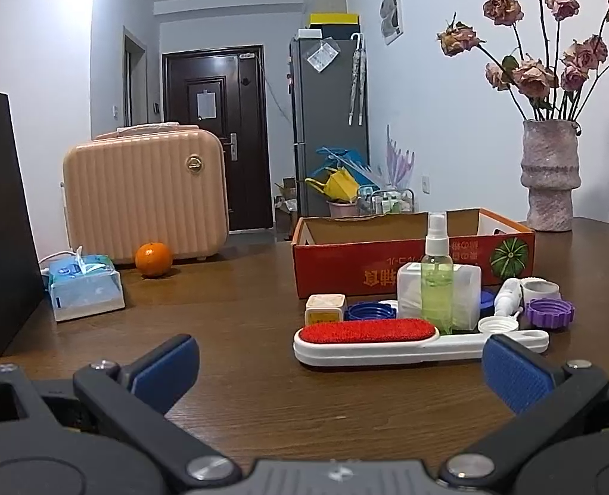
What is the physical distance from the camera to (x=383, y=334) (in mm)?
384

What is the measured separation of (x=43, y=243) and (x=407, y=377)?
3118mm

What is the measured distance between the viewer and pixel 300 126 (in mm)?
3337

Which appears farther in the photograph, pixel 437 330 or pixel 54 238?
pixel 54 238

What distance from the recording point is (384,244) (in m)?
0.558

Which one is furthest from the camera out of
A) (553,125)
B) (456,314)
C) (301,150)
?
(301,150)

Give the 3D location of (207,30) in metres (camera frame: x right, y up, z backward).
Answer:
(-1.166, 2.467, -4.621)

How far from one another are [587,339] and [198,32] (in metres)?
5.175

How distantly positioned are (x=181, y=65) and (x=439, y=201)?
3.843 meters

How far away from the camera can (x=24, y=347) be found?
1.473 feet

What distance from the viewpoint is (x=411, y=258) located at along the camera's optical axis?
1.844ft

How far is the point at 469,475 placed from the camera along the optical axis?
0.182ft

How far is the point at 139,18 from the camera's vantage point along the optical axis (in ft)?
12.380

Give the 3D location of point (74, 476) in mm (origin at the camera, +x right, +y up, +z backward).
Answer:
(-34, -33, -52)

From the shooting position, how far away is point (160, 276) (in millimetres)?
731

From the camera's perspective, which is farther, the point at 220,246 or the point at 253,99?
the point at 253,99

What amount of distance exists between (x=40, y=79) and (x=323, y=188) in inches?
86.61

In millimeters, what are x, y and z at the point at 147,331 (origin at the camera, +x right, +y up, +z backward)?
(-186, -99, -499)

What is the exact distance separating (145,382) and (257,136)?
16.667 ft

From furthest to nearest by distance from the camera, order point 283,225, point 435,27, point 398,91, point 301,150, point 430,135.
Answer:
1. point 283,225
2. point 301,150
3. point 398,91
4. point 430,135
5. point 435,27

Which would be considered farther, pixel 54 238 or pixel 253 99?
pixel 253 99

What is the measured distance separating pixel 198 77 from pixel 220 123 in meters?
0.618

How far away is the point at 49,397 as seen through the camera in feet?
0.268
